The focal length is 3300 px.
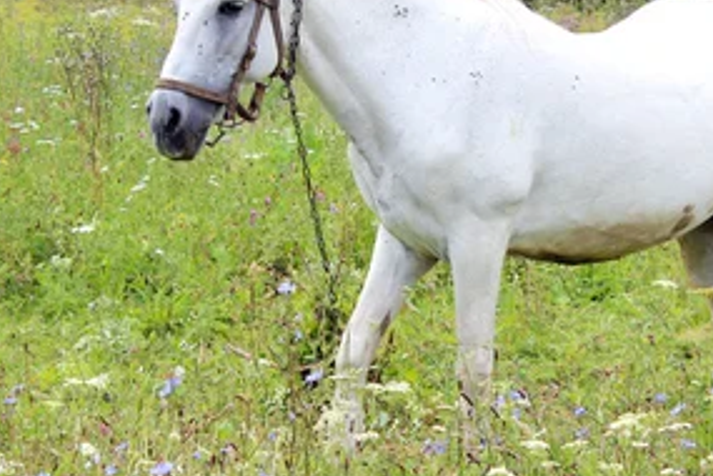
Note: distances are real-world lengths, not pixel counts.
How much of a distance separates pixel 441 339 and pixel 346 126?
227cm

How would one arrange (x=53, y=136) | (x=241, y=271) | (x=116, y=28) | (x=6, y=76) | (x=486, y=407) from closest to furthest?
(x=486, y=407), (x=241, y=271), (x=53, y=136), (x=6, y=76), (x=116, y=28)

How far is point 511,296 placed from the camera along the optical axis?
1449 cm

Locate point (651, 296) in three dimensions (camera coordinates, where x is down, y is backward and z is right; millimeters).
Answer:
(254, -14223, 1274)

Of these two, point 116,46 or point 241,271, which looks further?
point 116,46

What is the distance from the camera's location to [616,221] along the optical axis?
420 inches

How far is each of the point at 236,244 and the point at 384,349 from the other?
361 centimetres

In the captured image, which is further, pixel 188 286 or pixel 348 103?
pixel 188 286

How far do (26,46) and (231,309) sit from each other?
33.2ft

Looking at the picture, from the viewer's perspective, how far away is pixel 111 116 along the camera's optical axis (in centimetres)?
1792

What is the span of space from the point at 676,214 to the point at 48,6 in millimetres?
19343

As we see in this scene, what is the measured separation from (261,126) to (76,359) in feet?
21.6

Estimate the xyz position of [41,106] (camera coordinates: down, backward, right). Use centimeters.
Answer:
(-77, -1940, -185)

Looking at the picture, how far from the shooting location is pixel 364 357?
10.0m

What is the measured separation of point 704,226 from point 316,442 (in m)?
3.83

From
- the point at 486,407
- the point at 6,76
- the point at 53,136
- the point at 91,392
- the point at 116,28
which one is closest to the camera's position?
the point at 486,407

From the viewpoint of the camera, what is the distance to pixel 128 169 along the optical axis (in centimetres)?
1713

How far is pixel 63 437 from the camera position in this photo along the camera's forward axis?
9328mm

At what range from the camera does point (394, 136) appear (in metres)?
9.97

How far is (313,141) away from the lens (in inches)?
708

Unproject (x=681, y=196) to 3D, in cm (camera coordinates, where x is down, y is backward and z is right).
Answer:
(-14, -1091, 108)

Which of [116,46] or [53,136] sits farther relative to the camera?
[116,46]

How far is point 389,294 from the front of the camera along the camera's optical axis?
1023 centimetres
